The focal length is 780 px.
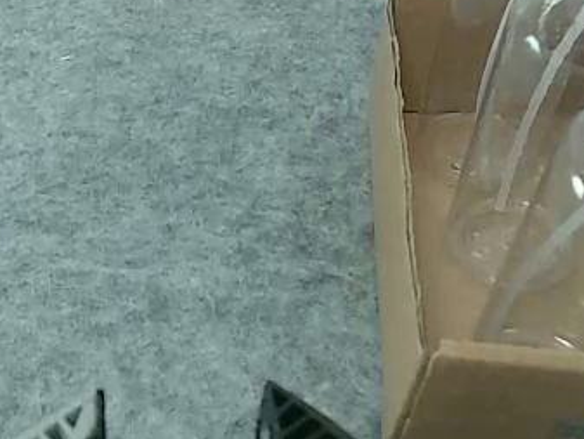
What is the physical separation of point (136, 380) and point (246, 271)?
0.178 feet

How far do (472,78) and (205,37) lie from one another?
116mm

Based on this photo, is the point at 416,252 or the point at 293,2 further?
the point at 293,2

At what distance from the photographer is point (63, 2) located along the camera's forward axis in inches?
14.40

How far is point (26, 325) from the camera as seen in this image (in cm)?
23.8

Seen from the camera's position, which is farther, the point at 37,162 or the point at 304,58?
the point at 304,58

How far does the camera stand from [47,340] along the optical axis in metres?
0.23

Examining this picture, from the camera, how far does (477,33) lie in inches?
11.20

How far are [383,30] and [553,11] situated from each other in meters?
0.09

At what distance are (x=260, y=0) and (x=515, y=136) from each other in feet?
0.58

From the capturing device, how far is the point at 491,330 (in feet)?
0.70

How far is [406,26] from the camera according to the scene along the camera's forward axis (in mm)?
286

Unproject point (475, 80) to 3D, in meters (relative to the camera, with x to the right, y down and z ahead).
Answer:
(0.066, -0.050, 0.304)

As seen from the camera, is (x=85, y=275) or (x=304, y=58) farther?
(x=304, y=58)

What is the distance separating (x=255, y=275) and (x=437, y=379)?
0.09m

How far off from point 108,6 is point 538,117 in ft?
0.72

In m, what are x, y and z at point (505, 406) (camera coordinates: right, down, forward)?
(0.048, 0.043, 0.183)

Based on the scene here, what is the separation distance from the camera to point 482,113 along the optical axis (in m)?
0.24

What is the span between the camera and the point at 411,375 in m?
0.18

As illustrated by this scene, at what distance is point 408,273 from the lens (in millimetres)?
198

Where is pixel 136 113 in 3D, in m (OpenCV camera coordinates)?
(-0.062, -0.042, 0.312)

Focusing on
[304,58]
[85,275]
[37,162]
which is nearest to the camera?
[85,275]

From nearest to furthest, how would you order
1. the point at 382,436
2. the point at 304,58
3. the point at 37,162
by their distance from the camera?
the point at 382,436
the point at 37,162
the point at 304,58
